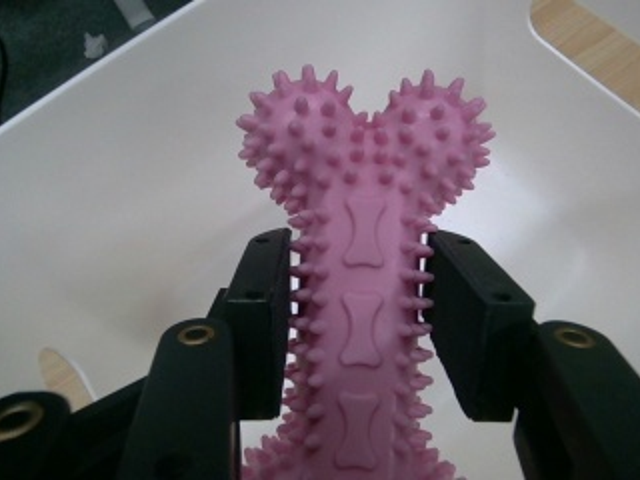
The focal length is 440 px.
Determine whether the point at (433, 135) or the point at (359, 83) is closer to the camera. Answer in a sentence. The point at (433, 135) is the nearer one.
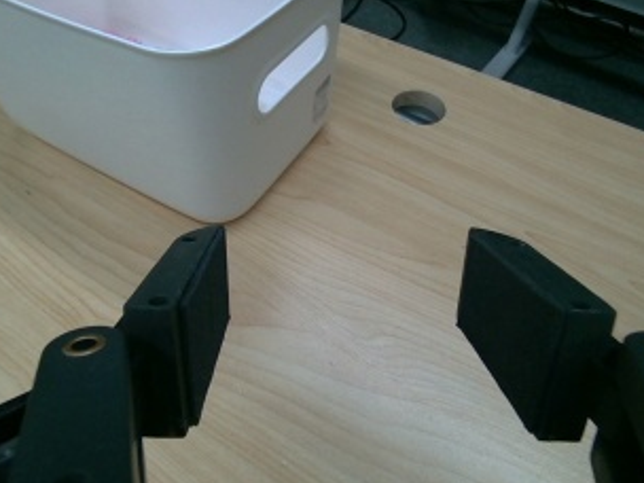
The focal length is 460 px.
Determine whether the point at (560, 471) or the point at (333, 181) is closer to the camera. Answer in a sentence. The point at (560, 471) is the nearer one.
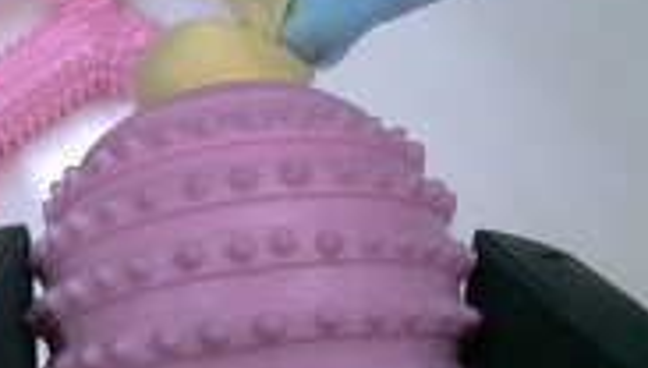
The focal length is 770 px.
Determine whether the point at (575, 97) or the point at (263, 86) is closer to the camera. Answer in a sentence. The point at (263, 86) is the nearer one.
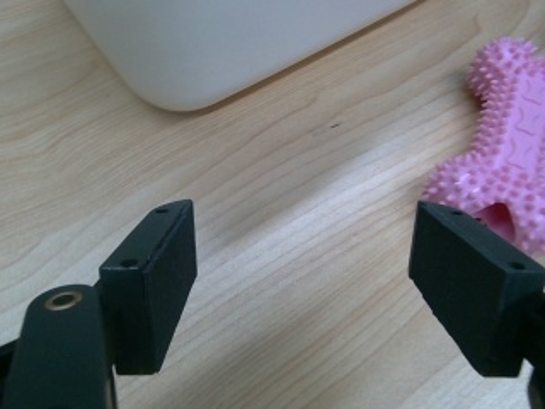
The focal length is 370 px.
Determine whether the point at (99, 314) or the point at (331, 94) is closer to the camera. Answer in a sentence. The point at (99, 314) is the nearer one.
